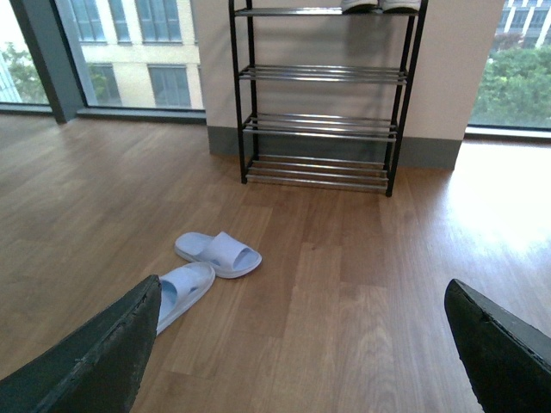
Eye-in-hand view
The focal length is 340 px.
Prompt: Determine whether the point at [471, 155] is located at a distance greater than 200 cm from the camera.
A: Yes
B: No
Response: B

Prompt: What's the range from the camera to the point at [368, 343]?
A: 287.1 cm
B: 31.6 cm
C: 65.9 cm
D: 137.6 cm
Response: C

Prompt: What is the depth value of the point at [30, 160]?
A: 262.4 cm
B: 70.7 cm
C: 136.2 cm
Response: C

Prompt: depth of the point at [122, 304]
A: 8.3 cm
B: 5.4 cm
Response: A

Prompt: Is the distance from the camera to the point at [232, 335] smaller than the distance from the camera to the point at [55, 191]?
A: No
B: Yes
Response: B

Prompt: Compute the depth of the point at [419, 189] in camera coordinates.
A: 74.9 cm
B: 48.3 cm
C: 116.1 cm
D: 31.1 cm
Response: C

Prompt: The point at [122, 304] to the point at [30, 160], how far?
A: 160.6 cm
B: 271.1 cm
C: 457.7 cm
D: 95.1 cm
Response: A

